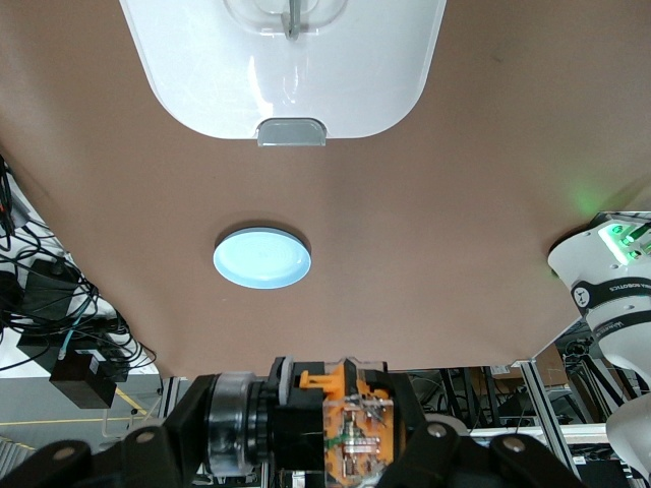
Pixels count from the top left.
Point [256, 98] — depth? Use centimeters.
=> approx. 33.9 cm
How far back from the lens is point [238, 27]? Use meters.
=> approx. 0.294 m
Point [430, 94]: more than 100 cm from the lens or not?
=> no
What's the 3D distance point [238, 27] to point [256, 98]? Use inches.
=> approx. 2.3 in
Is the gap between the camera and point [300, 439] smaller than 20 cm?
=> yes
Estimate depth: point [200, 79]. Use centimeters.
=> approx. 32.4 cm
